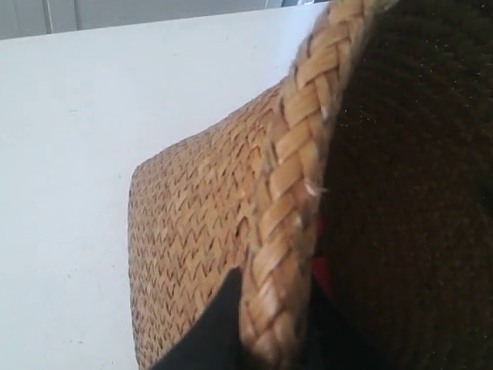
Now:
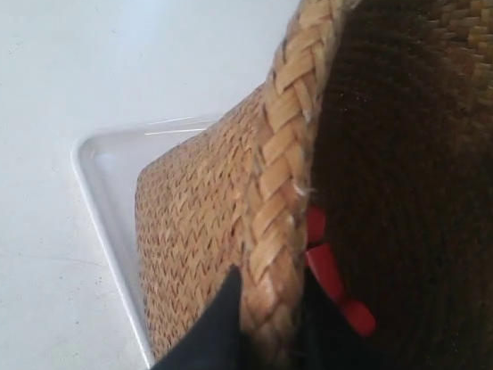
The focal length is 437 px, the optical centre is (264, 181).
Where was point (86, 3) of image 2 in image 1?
[256, 56]
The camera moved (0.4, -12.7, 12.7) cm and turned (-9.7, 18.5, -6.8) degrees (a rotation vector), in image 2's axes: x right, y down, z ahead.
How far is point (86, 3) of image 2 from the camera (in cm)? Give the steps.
Same point in image 1: (256, 56)
Lens distortion: small
Without the rotation = (256, 56) rotated by (9.7, -18.5, 6.8) degrees = (125, -49)
Shift in y = -49 − 3 = -52 px
Pixels from centre = -49 − 181 = -230 px
Depth = (focal length × move down − pixels from centre × move ahead) / shift = (437 × (-12.7) − (-230) × 12.7) / (-52) = (-5549.9 − (-2921)) / (-52) = -2628.9 / (-52) = 50.6 cm
